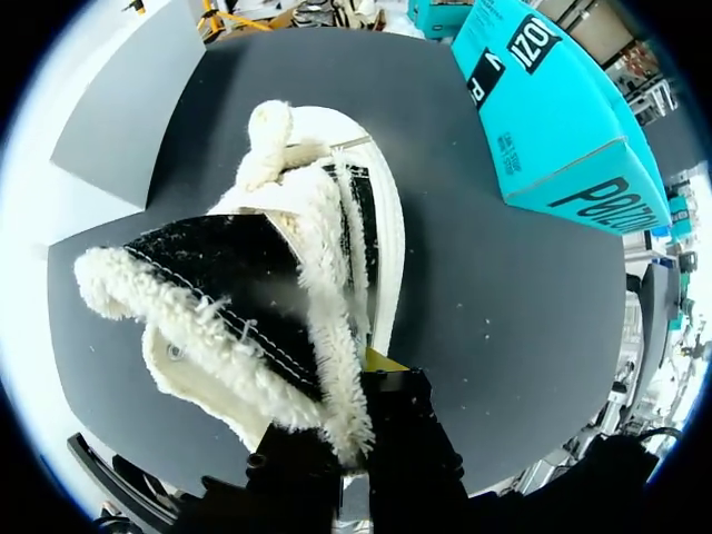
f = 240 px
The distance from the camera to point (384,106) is 0.204m.
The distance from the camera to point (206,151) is 0.181m.
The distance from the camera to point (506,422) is 0.183m.
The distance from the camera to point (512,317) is 0.194m.
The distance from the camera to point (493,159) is 0.207m.
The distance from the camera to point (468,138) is 0.210m.
